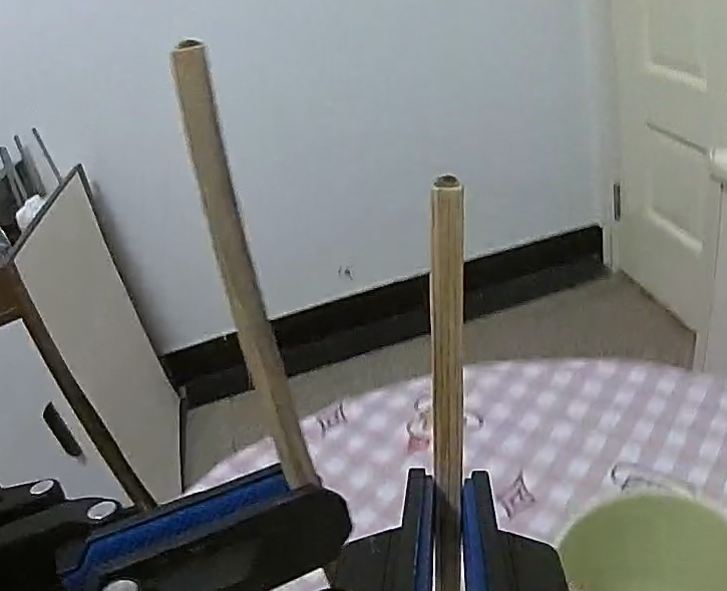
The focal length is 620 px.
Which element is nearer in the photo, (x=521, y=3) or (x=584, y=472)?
(x=584, y=472)

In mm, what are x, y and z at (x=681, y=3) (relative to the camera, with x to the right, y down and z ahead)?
(652, -639, 1094)

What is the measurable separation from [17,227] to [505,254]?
128.9cm

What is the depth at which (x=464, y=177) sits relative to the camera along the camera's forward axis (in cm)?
163.3

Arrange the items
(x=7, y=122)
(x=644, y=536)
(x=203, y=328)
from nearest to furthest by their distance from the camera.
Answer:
1. (x=644, y=536)
2. (x=7, y=122)
3. (x=203, y=328)

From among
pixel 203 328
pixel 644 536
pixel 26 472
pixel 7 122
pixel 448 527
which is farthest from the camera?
pixel 203 328

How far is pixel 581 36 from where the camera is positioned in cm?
147.8

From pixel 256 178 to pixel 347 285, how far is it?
40.5 cm

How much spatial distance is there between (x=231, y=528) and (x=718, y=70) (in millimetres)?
1315

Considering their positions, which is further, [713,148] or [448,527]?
[713,148]

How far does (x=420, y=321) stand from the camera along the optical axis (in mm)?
1765

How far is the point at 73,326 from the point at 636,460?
104.1 cm

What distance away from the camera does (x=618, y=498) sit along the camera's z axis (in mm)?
211

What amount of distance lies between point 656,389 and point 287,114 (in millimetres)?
1256

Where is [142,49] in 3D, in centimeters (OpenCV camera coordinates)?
(-53.4, -58.2, 133.1)

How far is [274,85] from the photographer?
143.3cm

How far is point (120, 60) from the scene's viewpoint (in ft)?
4.360

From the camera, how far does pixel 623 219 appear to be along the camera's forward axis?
165.6 centimetres

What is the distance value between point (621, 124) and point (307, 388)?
1.096m

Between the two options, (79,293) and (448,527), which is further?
(79,293)

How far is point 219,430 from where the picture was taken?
1596 mm

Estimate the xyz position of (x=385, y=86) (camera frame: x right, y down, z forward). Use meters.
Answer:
(0.045, -0.516, 1.479)

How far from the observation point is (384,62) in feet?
4.752
